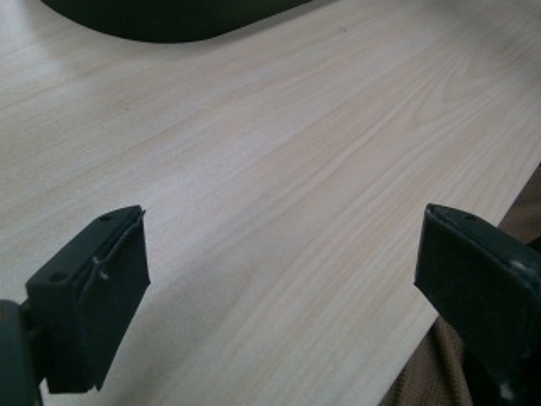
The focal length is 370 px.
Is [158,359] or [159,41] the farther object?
[159,41]

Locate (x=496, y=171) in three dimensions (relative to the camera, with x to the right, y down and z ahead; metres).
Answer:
(0.136, -0.019, 0.229)

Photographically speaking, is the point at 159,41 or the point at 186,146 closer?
the point at 186,146

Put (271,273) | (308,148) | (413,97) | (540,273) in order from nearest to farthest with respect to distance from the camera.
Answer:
(540,273) < (271,273) < (308,148) < (413,97)

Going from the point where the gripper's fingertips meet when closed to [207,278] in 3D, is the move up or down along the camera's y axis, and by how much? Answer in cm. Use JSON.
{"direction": "down", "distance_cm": 2.2}

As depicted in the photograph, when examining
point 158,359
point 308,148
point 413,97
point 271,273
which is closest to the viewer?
point 158,359

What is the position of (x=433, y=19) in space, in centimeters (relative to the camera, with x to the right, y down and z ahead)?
(12.7, -14.3, 29.3)

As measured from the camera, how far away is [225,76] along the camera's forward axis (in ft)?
0.645

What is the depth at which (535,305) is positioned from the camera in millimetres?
66

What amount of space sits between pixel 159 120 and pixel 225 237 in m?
0.065

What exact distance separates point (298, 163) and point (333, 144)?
2.6 cm

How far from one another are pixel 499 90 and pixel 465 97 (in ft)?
0.121

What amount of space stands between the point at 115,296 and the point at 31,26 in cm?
16.5

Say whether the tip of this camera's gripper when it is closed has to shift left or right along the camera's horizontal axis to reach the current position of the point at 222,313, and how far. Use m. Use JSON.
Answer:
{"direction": "left", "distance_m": 0.021}

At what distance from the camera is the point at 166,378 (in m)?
0.124

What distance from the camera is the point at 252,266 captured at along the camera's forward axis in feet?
0.501

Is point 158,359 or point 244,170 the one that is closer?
point 158,359

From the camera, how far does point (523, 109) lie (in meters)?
0.271

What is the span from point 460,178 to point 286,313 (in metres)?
0.136

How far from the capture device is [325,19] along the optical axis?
249 mm

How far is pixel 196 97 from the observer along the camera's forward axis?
0.603 ft

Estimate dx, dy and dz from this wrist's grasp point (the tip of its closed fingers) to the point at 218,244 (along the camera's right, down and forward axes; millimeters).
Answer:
(-24, 10, 39)

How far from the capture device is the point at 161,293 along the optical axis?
0.136 m

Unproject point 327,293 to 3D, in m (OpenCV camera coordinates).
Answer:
(0.024, 0.038, 0.158)

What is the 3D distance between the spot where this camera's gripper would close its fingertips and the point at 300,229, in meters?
0.055

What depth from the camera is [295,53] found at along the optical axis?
0.223 meters

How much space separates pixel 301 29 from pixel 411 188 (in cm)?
12.2
